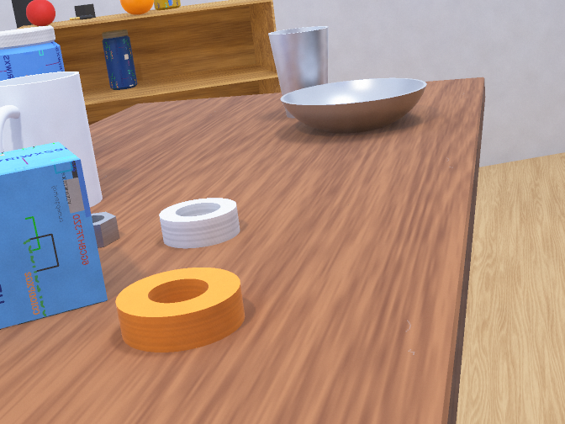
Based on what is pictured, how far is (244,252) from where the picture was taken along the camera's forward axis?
20.66 inches

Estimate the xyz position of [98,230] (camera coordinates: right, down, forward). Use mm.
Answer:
(-129, 13, 566)

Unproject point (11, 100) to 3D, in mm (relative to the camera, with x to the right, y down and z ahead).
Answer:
(-214, -88, 638)

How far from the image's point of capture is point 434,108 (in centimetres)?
92.2

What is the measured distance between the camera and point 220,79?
2.059 metres

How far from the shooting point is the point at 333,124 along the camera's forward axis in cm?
82.1

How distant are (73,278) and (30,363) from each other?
0.068 m

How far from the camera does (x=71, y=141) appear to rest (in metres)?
0.658

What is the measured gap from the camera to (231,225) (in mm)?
555

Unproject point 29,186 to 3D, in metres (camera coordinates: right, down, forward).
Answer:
(-0.137, -0.014, 0.438)

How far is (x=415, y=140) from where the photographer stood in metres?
0.781

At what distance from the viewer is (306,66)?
3.078ft

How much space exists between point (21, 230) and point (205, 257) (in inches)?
4.95

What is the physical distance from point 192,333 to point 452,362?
0.125m

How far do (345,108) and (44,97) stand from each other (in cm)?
29.8

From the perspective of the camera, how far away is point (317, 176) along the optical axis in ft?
2.269
